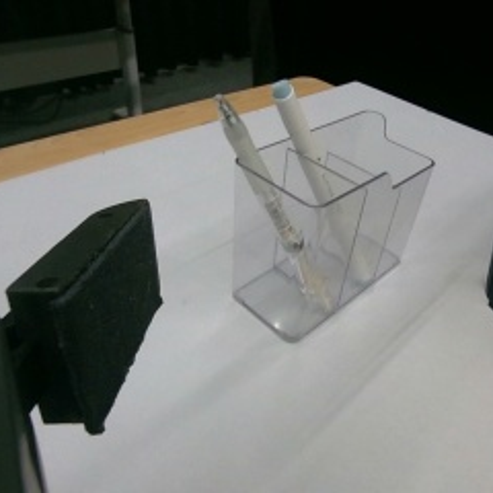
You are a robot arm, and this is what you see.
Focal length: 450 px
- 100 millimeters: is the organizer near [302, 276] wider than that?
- Yep
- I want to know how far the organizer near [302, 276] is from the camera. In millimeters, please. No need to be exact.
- 247 millimeters
